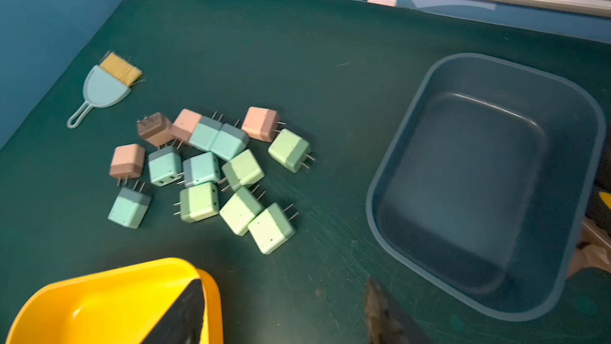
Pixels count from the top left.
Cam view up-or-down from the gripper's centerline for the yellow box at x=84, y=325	Down
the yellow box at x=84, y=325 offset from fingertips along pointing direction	15.3 cm
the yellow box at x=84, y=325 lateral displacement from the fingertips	Left 26.1 cm
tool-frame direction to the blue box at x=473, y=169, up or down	Down
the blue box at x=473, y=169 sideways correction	Right 23.7 cm
